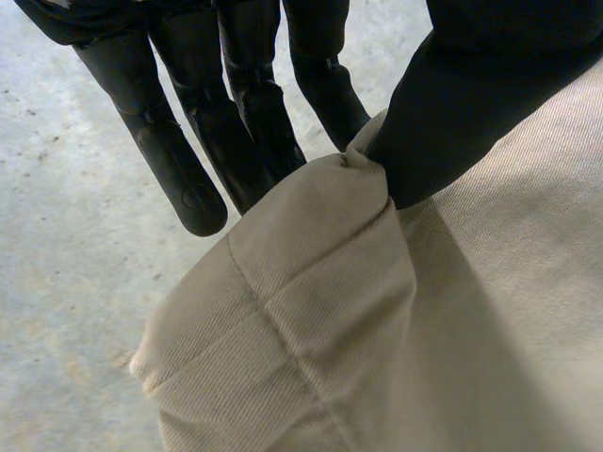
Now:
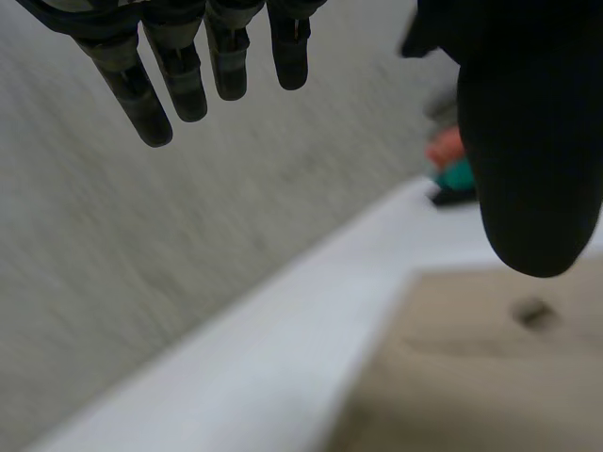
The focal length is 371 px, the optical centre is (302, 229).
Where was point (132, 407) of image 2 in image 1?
out of view
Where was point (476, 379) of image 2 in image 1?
out of view
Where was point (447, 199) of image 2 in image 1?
out of view
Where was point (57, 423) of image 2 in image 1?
out of view
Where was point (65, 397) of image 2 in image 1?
out of view
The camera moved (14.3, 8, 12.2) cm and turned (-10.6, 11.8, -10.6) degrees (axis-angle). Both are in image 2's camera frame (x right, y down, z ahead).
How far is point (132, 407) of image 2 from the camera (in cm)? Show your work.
In image 1: out of view, so can't triangulate
Depth by eye ≈ 48.0 cm
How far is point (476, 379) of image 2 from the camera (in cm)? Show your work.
In image 1: out of view, so can't triangulate
Depth by eye ≈ 25.6 cm
